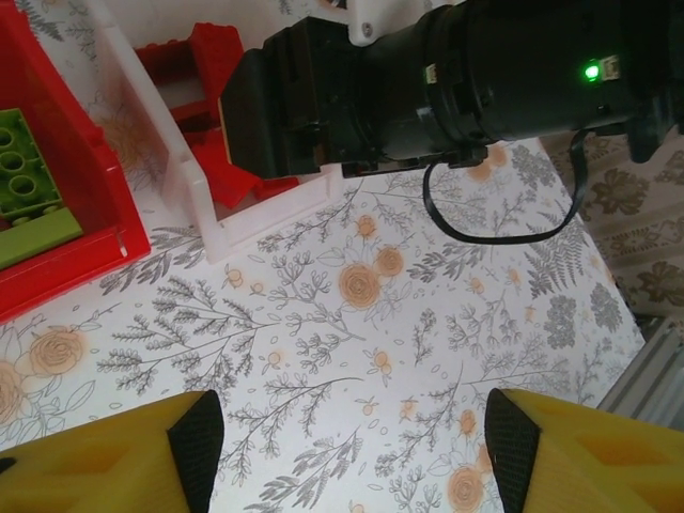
Operator: Which side of the image centre is crowded by the red container @ (83,166), left or right?
Robot: Left
Operator: As the wrist camera sees it, which direction, right or left, brings the gripper toward contact with the small lime-green plastic toy brick @ (29,237)?
Robot: Left
